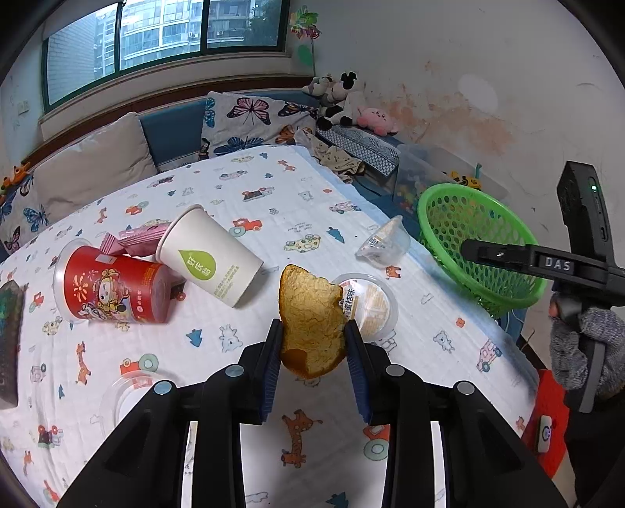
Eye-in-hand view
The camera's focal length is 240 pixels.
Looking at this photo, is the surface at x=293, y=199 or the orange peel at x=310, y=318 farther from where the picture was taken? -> the surface at x=293, y=199
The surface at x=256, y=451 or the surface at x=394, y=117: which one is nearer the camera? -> the surface at x=256, y=451
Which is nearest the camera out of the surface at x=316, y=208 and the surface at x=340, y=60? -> the surface at x=316, y=208
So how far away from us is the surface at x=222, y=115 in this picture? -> 34.9 inches
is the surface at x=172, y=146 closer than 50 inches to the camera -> yes
